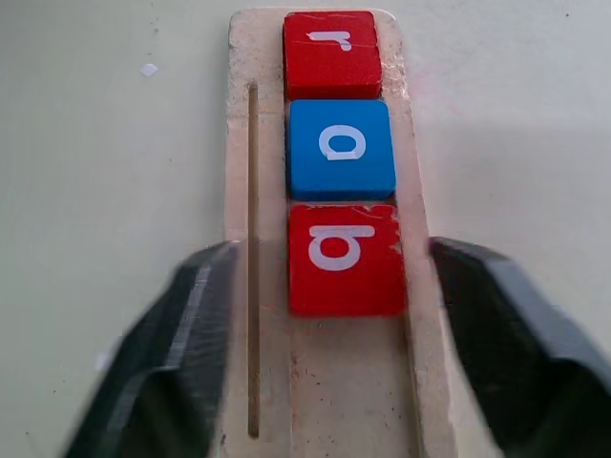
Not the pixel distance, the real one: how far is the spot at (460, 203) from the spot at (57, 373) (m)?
About 0.125 m.
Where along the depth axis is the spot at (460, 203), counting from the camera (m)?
About 0.115 m.
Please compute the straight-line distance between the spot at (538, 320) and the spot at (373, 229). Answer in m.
About 0.047 m.
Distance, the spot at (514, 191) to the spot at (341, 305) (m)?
About 0.067 m.
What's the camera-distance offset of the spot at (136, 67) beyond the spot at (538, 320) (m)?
About 0.069 m.
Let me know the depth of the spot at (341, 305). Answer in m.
About 0.097 m.
